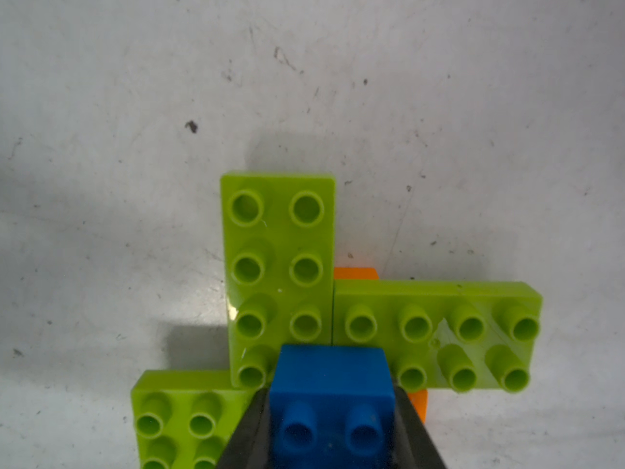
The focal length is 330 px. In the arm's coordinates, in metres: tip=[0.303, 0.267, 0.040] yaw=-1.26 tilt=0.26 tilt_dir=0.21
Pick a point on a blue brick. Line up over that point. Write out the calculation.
Blue brick: at (331, 373)
Where the gripper would land: (336, 407)
Gap right in the image ≈ -0.002 m
Gap up in the image ≈ 0.015 m
Image right, in the arm's axes = (cos(yaw), sin(yaw)) = (cos(-1.26), sin(-1.26)) = (0.306, -0.952)
Image up, in the arm's axes = (-sin(yaw), cos(yaw)) = (0.952, 0.306)
Move = gap right * image right + gap up * image up = -0.002 * (0.306, -0.952) + 0.015 * (0.952, 0.306) = (0.014, 0.006) m
New position = tip + move = (0.303, 0.267) + (0.014, 0.006) = (0.317, 0.273) m
Length of the move = sqrt(0.014^2 + 0.006^2) = 0.015 m
Lined up to begin with (within 0.02 m)? 0.015 < 0.02, so yes
